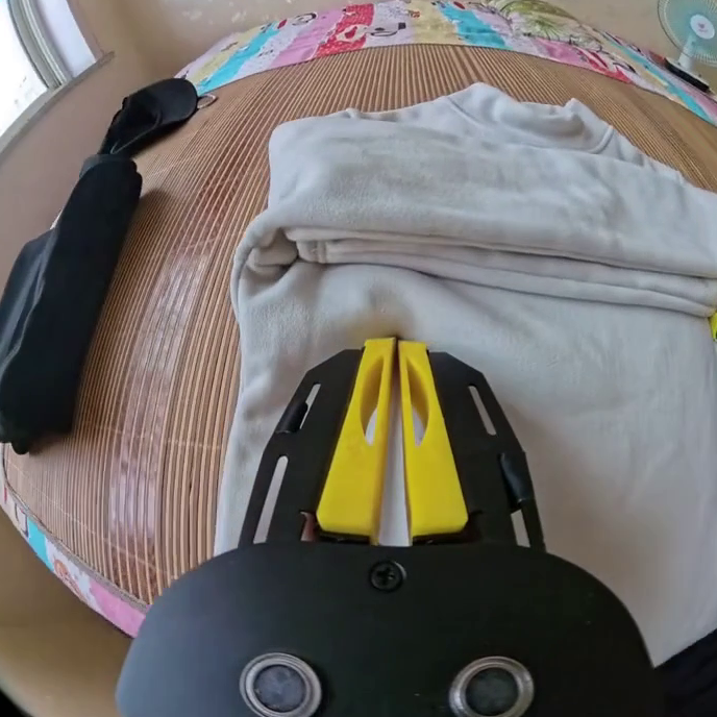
Operator: Quick one: the spot at pixel <217, 229> or the spot at pixel <206, 422>, which is farther out from the camera? Use a full sentence.
Robot: When the spot at pixel <206, 422> and the spot at pixel <217, 229> are compared by camera distance, the farther is the spot at pixel <217, 229>.
Operator: How far off is the spot at pixel <617, 126> from the woven bed mat at <177, 254>? Roughly is fine. Use a full sentence.
Robot: The distance from the woven bed mat at <177, 254> to the spot at pixel <617, 126> is 74 centimeters.
